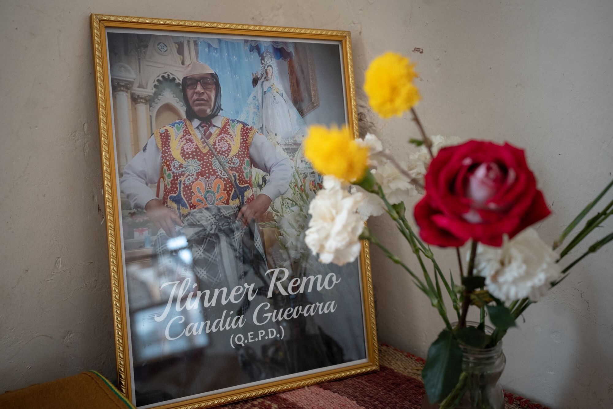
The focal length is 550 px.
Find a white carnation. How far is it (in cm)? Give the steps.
Location: (518, 267)
Edge pixels: (475, 269), (557, 264)
Size in pixels = √((557 − 475)² + (269 − 264)²) = 82 px
Real size ≈ 6.4 cm
Depth = focal length × real size ÷ size in pixels = 550 × 6.4 ÷ 82 = 42.9 cm
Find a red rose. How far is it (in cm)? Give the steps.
Location: (478, 196)
Edge pixels: (415, 212), (535, 180)
Size in pixels = √((535 − 415)² + (212 − 180)²) = 124 px
Real size ≈ 9.1 cm
Depth = focal length × real size ÷ size in pixels = 550 × 9.1 ÷ 124 = 40.4 cm
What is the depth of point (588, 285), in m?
0.616
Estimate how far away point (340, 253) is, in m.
0.448
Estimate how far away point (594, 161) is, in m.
0.605
